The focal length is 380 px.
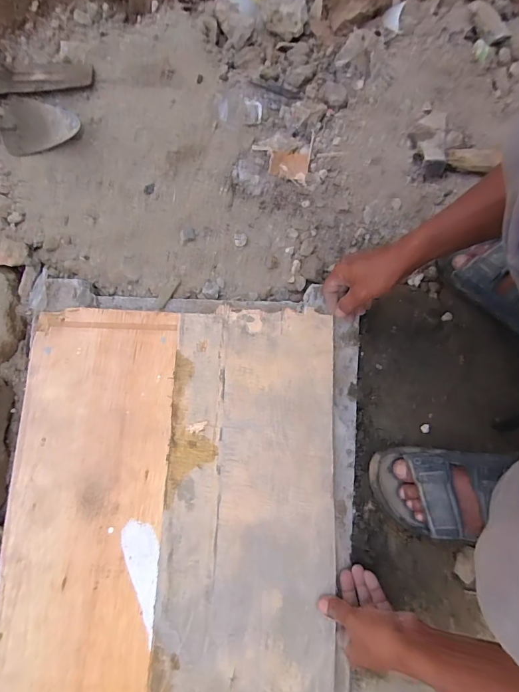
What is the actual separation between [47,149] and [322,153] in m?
0.46

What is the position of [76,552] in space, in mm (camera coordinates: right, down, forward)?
(-243, 275, 490)

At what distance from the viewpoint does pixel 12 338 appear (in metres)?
0.56

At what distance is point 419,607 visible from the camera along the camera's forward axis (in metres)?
0.48

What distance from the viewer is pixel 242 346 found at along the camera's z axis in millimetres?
537

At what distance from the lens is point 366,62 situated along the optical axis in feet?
2.29

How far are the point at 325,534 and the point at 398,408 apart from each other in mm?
201

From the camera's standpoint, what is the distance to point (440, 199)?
0.62m

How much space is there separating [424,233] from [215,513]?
42.8cm

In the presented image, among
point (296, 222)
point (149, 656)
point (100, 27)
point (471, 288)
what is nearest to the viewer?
point (149, 656)

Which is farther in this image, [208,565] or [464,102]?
[464,102]

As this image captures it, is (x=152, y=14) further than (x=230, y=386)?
Yes

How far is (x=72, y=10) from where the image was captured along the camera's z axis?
0.71 m

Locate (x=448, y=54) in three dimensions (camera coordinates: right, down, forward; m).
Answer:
(0.339, -0.522, 0.698)

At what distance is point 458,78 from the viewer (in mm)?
688

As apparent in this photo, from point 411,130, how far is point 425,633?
737mm

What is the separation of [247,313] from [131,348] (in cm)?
18.3

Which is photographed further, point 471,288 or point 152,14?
point 152,14

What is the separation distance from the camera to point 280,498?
49.5 cm

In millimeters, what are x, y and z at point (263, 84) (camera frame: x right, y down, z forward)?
(6, -460, 680)

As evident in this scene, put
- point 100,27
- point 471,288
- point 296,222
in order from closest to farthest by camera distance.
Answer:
point 471,288 < point 296,222 < point 100,27

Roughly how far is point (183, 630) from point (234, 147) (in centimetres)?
72.4

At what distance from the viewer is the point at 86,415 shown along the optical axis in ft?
1.74
